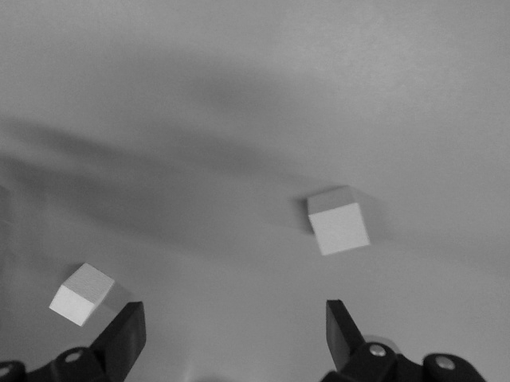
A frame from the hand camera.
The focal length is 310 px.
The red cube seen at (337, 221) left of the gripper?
No

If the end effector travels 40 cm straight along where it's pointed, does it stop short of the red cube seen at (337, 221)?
No

